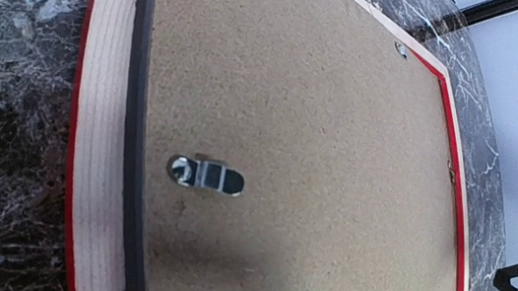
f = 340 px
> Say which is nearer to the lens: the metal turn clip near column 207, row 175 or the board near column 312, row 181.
metal turn clip
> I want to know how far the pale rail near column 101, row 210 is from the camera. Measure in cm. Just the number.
10
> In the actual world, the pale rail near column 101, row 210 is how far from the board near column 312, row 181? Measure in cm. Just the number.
9
